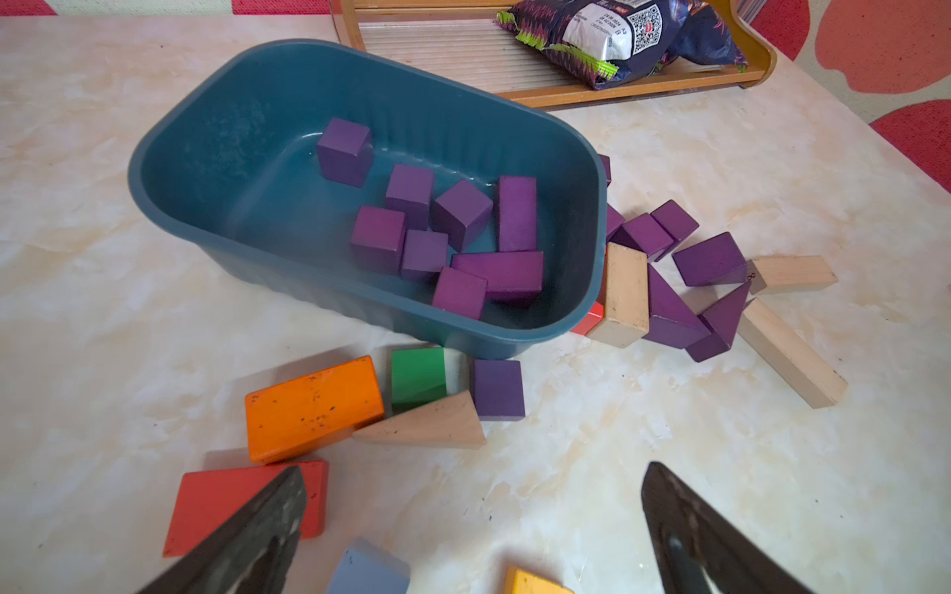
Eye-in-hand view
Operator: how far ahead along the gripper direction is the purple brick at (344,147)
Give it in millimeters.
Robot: 190
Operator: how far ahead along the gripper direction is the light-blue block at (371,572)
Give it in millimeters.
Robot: 8
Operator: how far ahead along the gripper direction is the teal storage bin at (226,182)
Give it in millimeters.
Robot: 162
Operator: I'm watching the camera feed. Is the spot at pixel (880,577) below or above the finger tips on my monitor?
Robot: below
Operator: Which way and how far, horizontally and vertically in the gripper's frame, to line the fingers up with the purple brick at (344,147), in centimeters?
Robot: left 8.8 and up 6.6
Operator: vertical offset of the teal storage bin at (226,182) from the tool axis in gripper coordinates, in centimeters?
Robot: up 4.9
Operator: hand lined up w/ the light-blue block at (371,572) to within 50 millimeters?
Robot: no
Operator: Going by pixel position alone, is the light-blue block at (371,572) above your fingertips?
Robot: no
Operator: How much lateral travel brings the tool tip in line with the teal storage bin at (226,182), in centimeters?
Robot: left 16.0
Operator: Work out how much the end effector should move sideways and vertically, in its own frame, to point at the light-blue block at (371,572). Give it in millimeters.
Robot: left 39 and down 65
